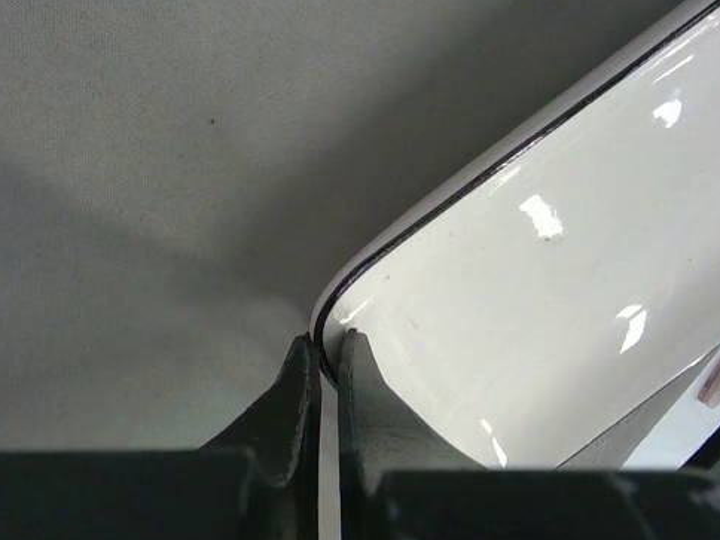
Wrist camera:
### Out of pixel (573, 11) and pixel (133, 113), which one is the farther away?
Of pixel (573, 11) and pixel (133, 113), the one farther from the camera is pixel (573, 11).

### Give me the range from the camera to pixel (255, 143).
The camera sees pixel (255, 143) at a depth of 139 mm.

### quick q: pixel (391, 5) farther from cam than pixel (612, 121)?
No.

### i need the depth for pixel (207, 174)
The depth of pixel (207, 174) is 136 mm.

